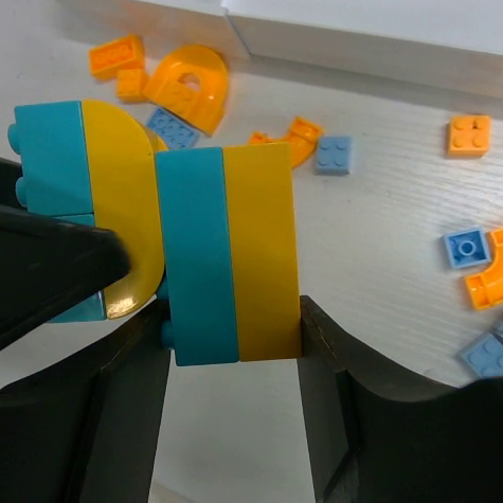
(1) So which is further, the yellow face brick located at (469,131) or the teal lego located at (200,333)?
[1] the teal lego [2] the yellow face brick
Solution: 2
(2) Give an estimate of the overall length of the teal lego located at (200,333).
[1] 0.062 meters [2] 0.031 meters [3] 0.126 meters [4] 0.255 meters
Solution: 1
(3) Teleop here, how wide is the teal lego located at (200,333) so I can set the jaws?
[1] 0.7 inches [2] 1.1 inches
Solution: 1
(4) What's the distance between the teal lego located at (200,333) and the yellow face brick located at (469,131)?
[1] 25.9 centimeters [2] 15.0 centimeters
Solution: 2
